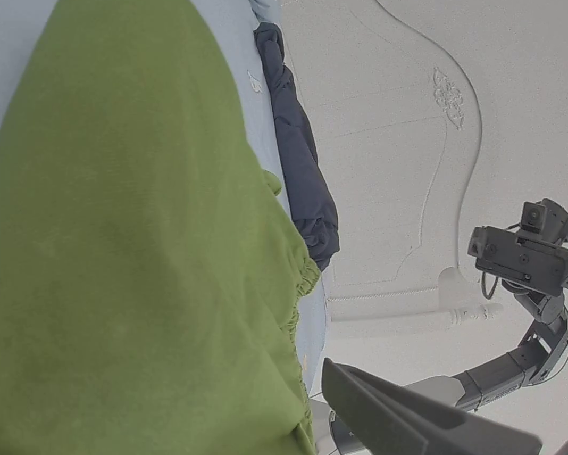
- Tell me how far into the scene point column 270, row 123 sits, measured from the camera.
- Its depth is about 49.4 centimetres.
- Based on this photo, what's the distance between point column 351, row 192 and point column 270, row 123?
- Around 50.7 centimetres.
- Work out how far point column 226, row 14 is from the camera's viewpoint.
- Its depth is about 35.3 centimetres.
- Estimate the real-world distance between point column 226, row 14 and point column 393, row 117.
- Roughly 72.7 centimetres in a straight line.
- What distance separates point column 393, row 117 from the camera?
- Looks like 92.2 centimetres.
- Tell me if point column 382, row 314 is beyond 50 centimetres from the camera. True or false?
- True.
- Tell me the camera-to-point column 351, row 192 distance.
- Its depth is about 93.3 centimetres.
